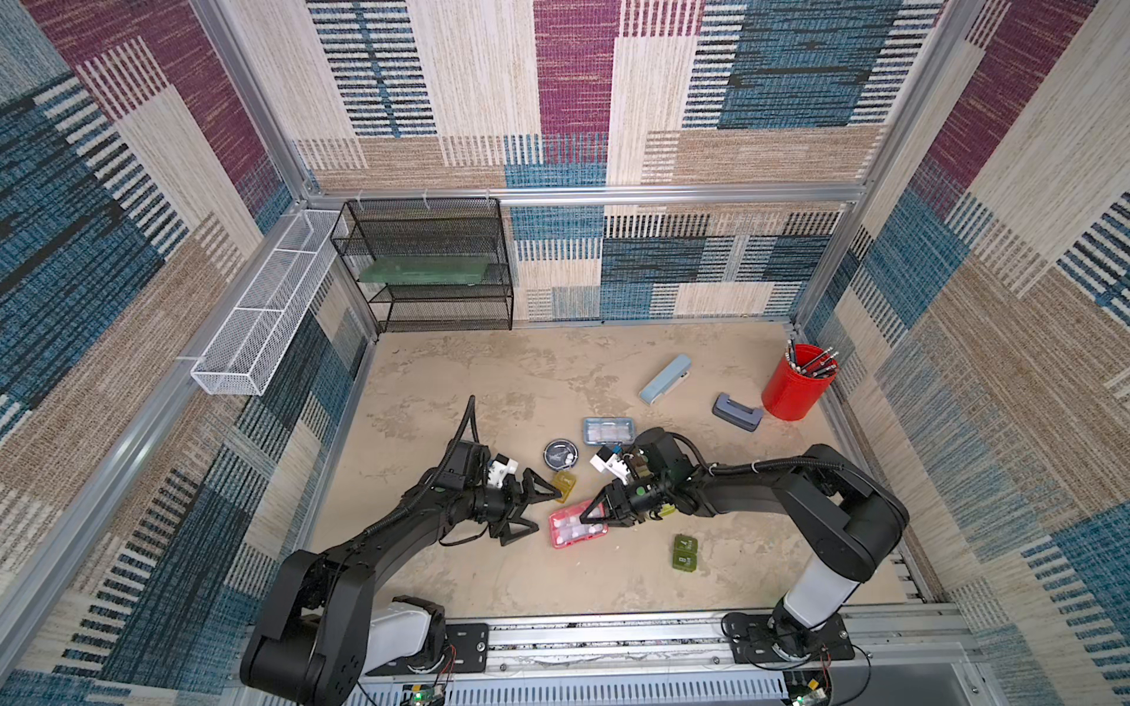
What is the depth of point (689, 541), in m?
0.836
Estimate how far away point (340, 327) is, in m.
1.115
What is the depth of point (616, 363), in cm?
115.3
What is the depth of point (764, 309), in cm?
126.5
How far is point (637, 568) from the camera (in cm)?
83.5
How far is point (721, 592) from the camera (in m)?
0.812
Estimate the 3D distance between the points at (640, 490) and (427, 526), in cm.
36.7
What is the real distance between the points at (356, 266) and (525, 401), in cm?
53.5
